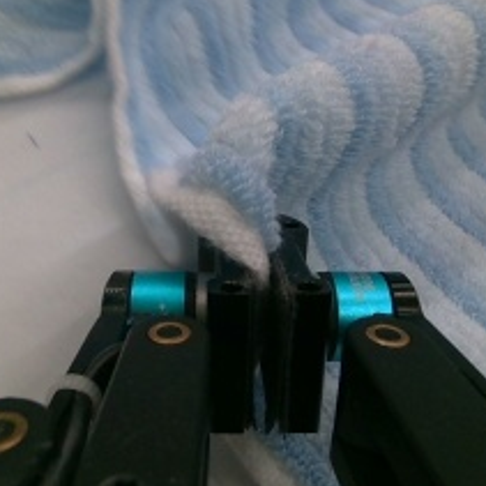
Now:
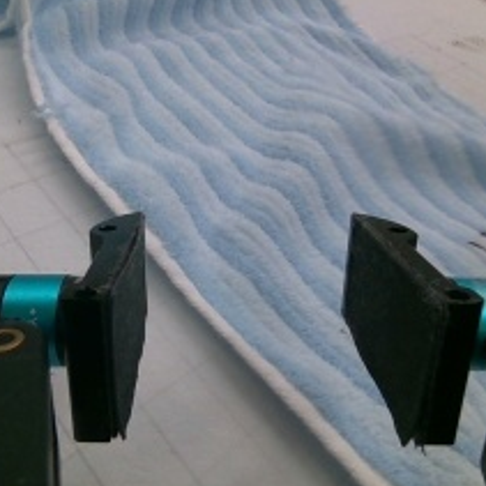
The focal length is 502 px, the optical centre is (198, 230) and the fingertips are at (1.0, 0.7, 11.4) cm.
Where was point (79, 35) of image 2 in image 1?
[222, 53]
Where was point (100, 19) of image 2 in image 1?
[253, 11]
